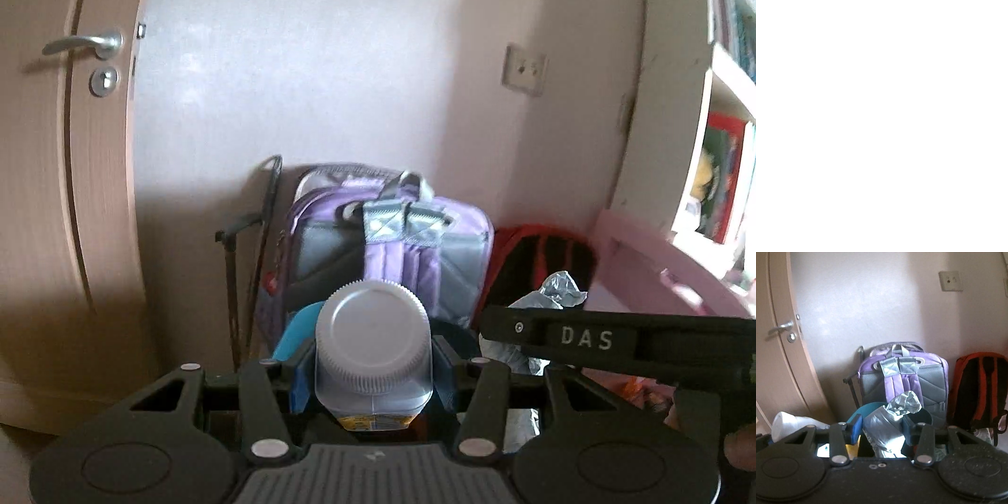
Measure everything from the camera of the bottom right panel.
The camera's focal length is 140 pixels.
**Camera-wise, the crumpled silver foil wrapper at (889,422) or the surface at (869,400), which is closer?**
The crumpled silver foil wrapper at (889,422), by the look of it.

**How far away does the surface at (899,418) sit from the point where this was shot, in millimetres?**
Looks like 126 millimetres.

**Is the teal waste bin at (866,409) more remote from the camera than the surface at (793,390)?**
no

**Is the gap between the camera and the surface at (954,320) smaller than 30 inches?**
yes

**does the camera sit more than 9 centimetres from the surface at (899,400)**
yes

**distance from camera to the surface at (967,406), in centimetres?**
Looks like 51.1 centimetres.

